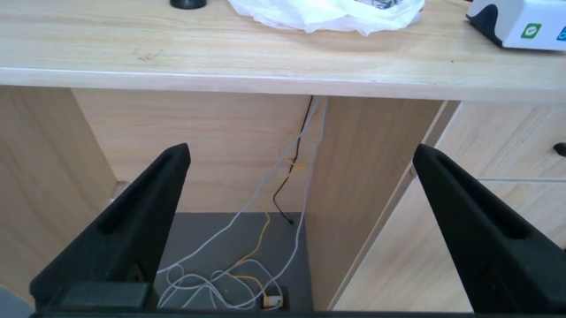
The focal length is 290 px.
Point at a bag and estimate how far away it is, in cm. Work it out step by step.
Pixel: (327, 13)
Endpoints: (253, 17), (416, 17)
Size in the image = 416 - 253 = 163 px
True size: about 20.9 cm
Depth = focal length * true size / size in the image = 290 * 20.9 / 163 = 37.2 cm
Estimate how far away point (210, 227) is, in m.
1.242
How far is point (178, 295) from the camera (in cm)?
107.3
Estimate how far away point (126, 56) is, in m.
0.321
